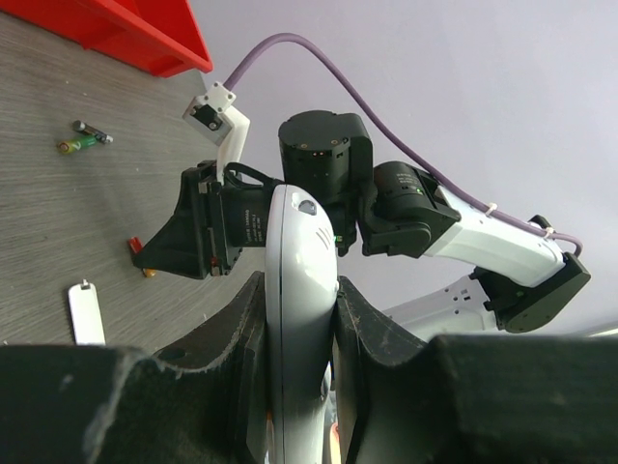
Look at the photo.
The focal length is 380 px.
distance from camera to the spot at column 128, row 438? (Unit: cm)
approximately 3.5 centimeters
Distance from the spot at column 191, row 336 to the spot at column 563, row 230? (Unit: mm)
approximately 887 millimeters
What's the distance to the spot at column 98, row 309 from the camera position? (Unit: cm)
approximately 30.1 centimeters
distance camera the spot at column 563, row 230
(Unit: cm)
approximately 77.8 centimeters
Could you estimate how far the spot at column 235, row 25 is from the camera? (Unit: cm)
approximately 78.4 centimeters
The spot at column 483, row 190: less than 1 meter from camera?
yes
